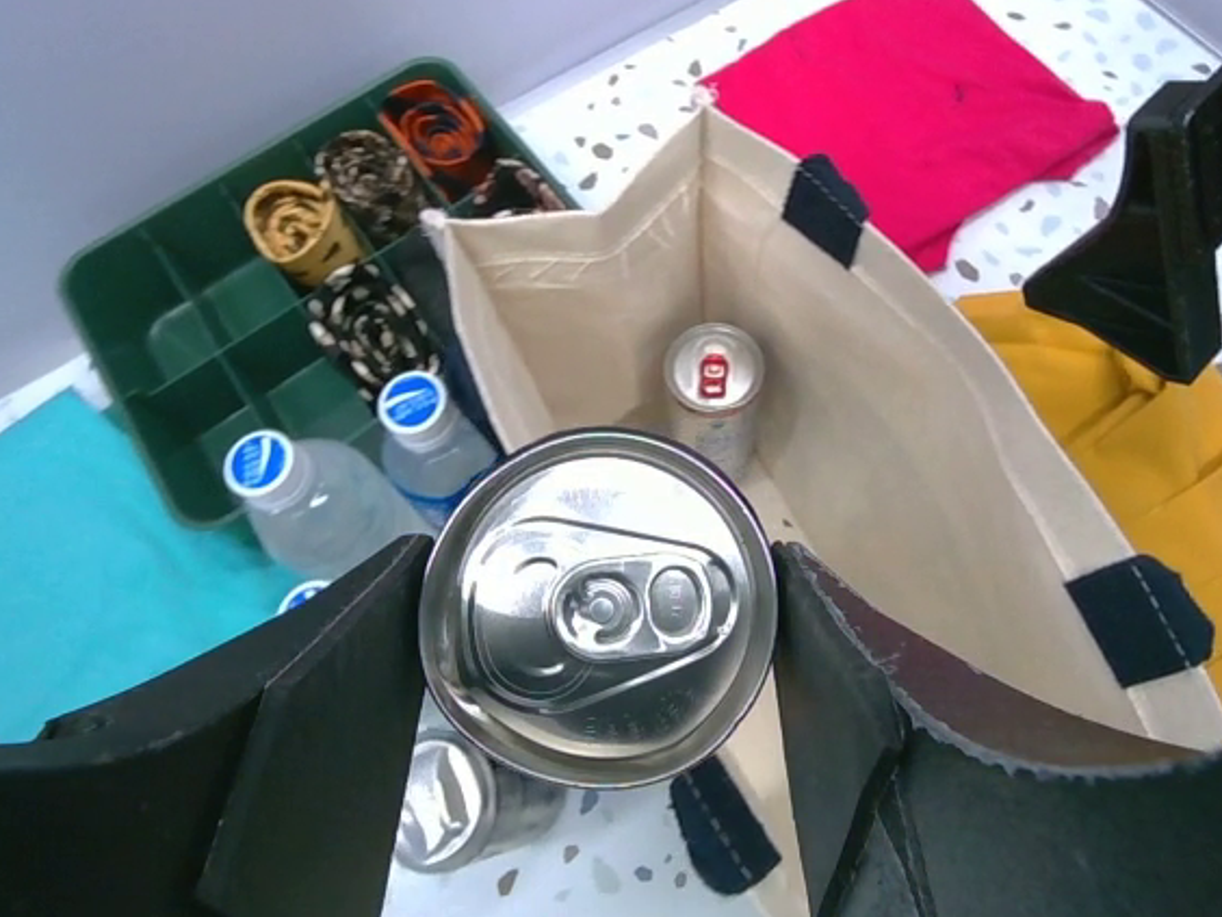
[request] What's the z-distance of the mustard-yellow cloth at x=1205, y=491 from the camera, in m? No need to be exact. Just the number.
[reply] 0.47
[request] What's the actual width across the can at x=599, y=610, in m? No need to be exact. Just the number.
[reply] 0.05
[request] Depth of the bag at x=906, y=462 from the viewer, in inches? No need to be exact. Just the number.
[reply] 16
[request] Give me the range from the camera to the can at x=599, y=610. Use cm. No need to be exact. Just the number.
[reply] 12
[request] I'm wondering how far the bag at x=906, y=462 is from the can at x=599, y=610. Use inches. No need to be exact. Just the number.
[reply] 12
